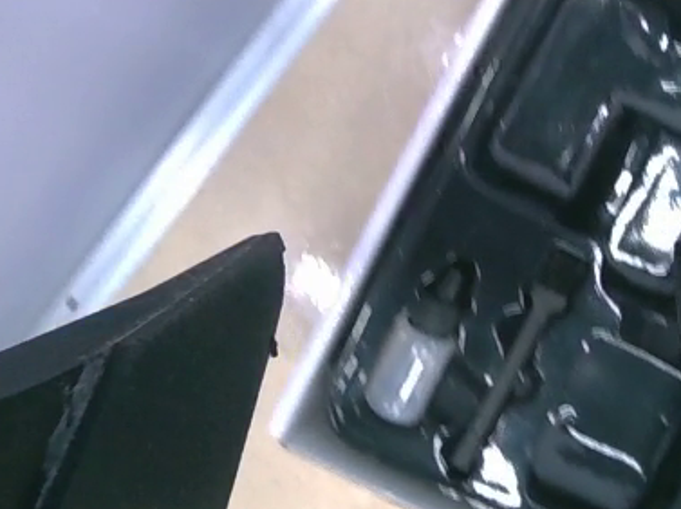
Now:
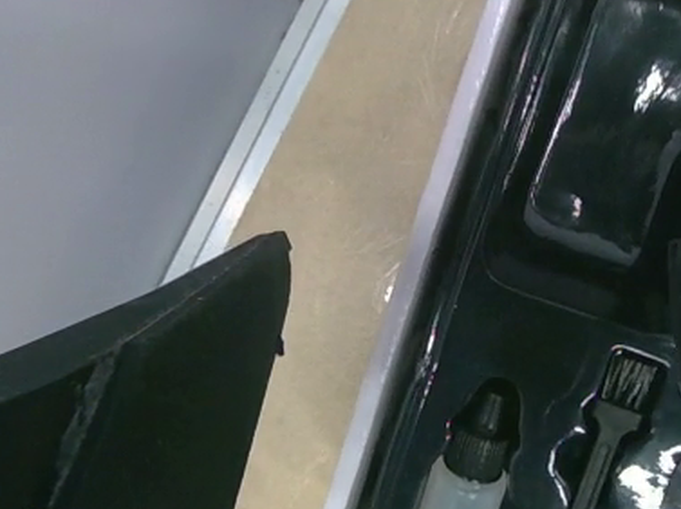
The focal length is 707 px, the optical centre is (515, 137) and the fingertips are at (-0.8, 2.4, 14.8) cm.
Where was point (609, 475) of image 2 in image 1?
[536, 343]
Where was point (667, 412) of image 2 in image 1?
[585, 299]
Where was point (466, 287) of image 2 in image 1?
[447, 186]
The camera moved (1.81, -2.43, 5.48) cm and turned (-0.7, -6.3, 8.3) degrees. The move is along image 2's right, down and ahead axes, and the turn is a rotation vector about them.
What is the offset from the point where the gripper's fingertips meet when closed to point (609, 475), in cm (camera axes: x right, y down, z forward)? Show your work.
In image 1: (536, 343)
Lens distortion: small
With the camera's turn undone = (536, 343) rotated by (0.7, 6.3, -8.3) degrees = (643, 325)
Shift in y = 325 - 475 = -150 px
Pixels from centre = 325 - 137 = 188 px
Depth = (focal length * move down - pixels from centre * move ahead) / shift = (707 * (-2.43) - 188 * 5.48) / (-150) = (-1718.01 - 1030.24) / (-150) = -2748.25 / (-150) = 18.3 cm
Right of the camera = (x - centre x) * depth / focal length = (609 - 515) * 18.3 / 707 = 2.4 cm
Down from the camera = (y - centre y) * depth / focal length = (475 - 137) * 18.3 / 707 = 8.7 cm
From the fingertips = (right, down, depth) - fingertips = (2.4, 8.7, 18.3) - (-0.8, 2.4, 14.8) = (3.2, 6.3, 3.5) cm
Would closing now pinch that exact spot? no
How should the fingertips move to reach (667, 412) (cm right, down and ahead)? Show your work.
In image 1: (585, 299)
Lens distortion: small
With the camera's turn undone = (585, 299) rotated by (0.7, 6.3, -8.3) degrees = (687, 275)
Shift in y = 275 - 412 = -137 px
Pixels from centre = 275 - 137 = 138 px
Depth = (focal length * move down - pixels from centre * move ahead) / shift = (707 * (-2.43) - 138 * 5.48) / (-137) = (-1718.01 - 756.24) / (-137) = -2474.25 / (-137) = 18.1 cm
Right of the camera = (x - centre x) * depth / focal length = (667 - 515) * 18.1 / 707 = 3.9 cm
Down from the camera = (y - centre y) * depth / focal length = (412 - 137) * 18.1 / 707 = 7.0 cm
From the fingertips = (right, down, depth) - fingertips = (3.9, 7.0, 18.1) - (-0.8, 2.4, 14.8) = (4.7, 4.6, 3.3) cm
Would closing now pinch that exact spot? no
